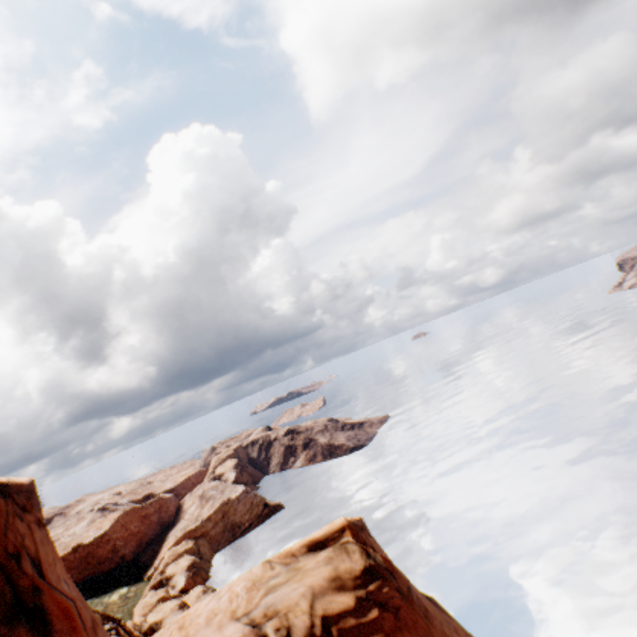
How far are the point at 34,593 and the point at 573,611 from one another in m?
47.6

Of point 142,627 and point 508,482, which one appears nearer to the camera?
point 142,627

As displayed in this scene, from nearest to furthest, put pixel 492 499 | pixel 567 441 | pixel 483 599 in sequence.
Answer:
pixel 483 599
pixel 492 499
pixel 567 441

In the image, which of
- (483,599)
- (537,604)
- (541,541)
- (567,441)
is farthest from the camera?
(567,441)

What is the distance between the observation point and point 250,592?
2049cm

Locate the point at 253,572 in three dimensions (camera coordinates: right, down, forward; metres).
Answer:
(-3.01, 11.38, 21.70)

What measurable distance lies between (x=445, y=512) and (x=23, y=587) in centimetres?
6902

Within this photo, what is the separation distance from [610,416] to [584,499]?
2582 cm

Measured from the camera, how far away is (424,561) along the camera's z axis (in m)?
57.5

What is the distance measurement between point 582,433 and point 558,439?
11.2 ft

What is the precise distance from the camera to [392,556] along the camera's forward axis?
61241mm

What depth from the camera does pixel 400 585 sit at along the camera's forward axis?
2085 centimetres

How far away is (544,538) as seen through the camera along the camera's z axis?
53175 mm

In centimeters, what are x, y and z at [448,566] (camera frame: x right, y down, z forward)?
(1380, 2707, 5468)

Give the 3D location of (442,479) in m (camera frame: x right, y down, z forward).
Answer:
(19.20, 25.74, 79.65)

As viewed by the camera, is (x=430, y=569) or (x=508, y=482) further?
(x=508, y=482)

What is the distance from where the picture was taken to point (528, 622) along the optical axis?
42205 millimetres

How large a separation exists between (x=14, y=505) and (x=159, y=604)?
71.1m

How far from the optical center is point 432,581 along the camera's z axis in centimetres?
5301

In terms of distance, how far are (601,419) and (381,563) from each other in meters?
70.0

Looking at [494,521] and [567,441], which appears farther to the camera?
[567,441]

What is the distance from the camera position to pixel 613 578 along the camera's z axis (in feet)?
144

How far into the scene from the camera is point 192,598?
221ft
